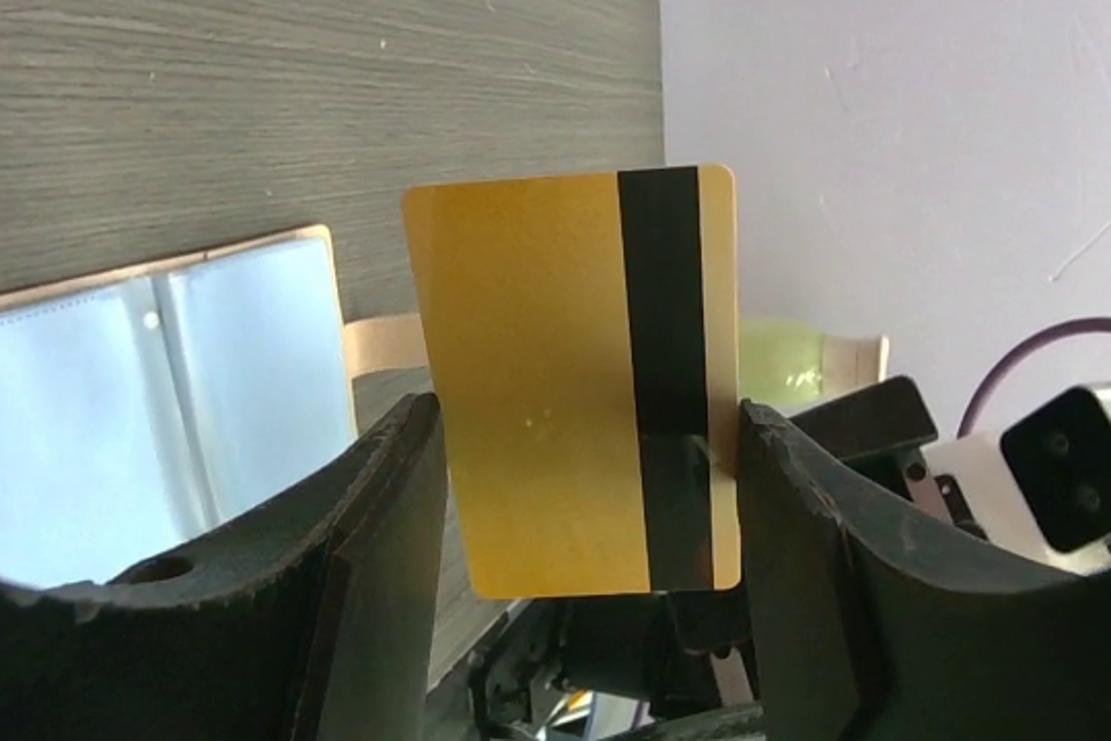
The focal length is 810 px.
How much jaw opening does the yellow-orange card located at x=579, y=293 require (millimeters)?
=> 52 millimeters
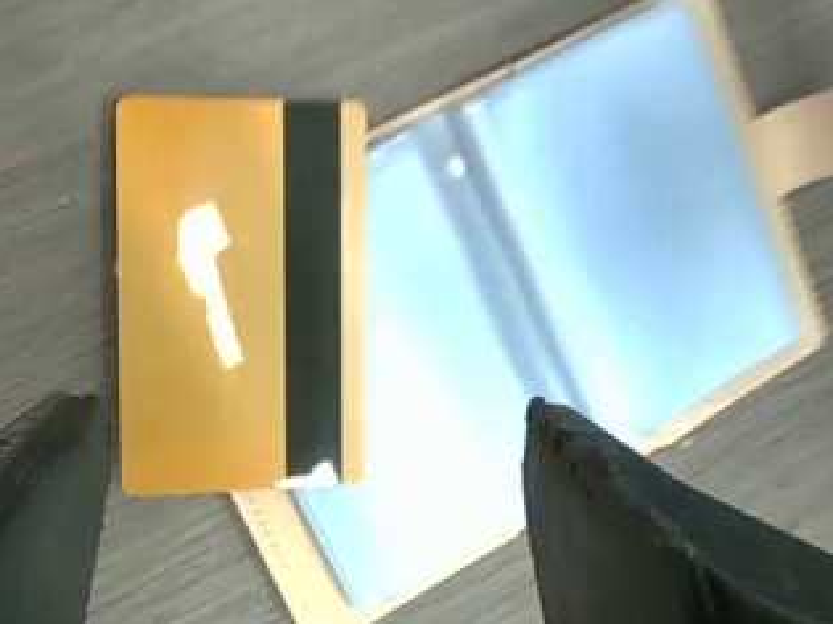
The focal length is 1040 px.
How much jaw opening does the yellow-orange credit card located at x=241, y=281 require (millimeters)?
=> 54 millimeters
